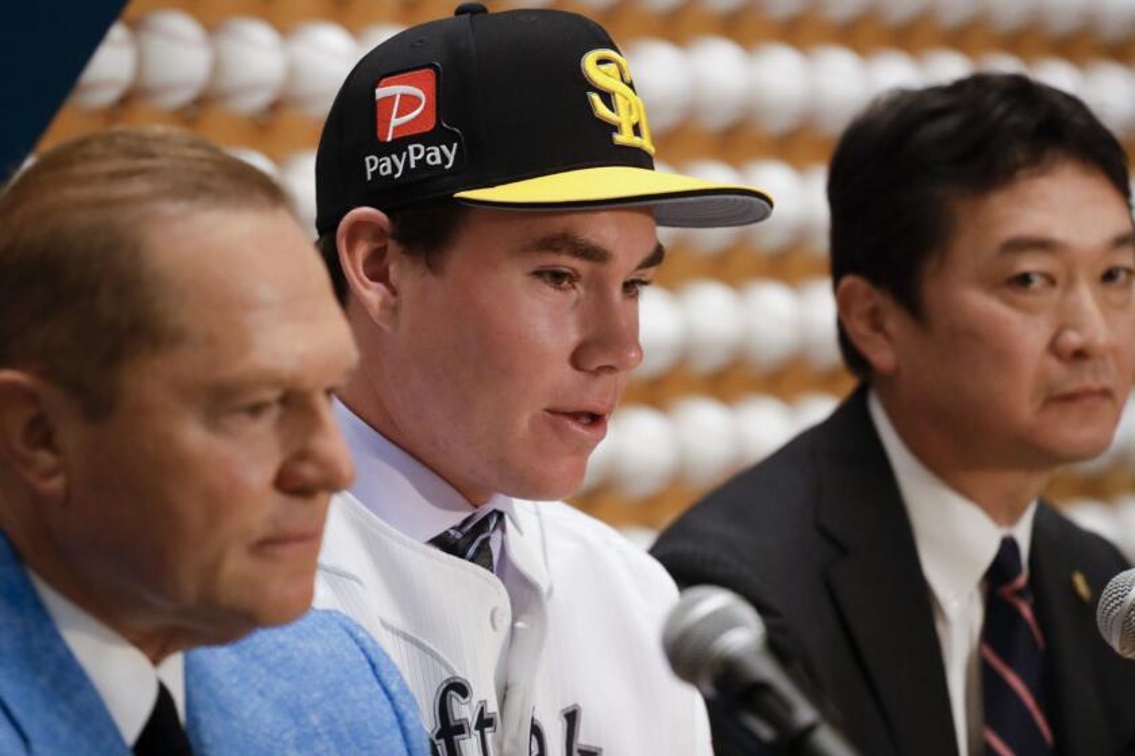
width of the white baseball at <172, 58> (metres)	0.07
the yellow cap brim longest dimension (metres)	0.18
